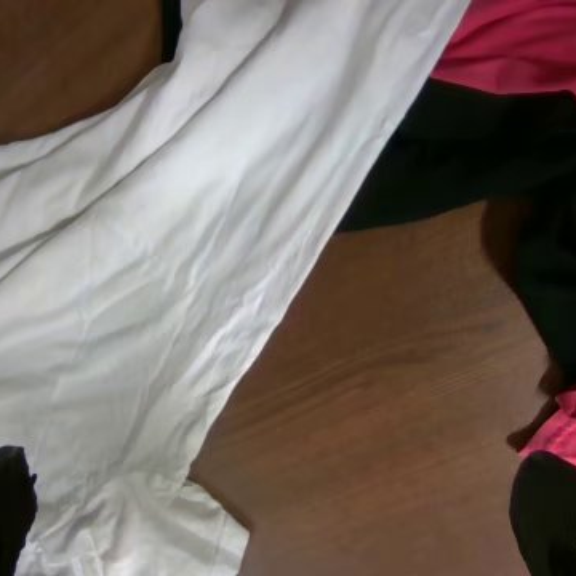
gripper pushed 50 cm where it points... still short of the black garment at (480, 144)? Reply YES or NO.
NO
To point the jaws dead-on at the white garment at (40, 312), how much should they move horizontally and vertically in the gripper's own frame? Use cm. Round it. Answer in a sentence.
In the tool frame, pointing the fingers straight at the white garment at (40, 312) calls for a shift of 19 cm left and 13 cm down.
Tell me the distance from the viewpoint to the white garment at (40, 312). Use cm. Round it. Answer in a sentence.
I'd say 43 cm.
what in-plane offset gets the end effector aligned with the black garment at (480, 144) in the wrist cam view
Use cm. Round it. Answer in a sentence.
Move the gripper 13 cm right and 2 cm up.
